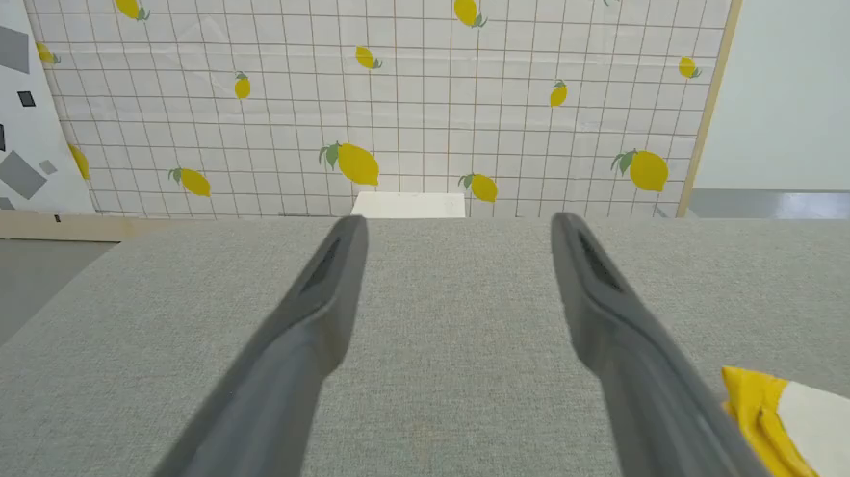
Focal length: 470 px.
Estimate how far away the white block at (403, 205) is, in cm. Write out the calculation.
True size ~ 21.8 cm
Edges: (353, 205), (464, 205)
Apparent size = 464 - 353 = 111 px
Depth = focal length * true size / apparent size = 470 * 21.8 / 111 = 92.3 cm
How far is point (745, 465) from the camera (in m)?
0.054
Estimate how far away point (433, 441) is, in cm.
23.3
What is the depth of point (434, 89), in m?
0.876
